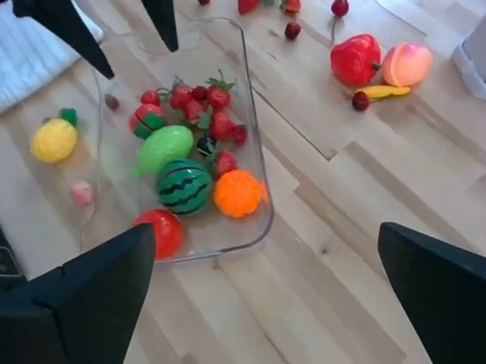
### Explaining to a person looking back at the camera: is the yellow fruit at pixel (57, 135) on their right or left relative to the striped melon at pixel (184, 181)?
right

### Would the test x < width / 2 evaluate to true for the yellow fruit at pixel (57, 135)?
yes

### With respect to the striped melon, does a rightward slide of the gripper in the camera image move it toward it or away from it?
away from it

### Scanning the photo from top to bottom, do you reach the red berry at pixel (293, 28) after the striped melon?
no

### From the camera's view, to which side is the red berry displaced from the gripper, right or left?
right

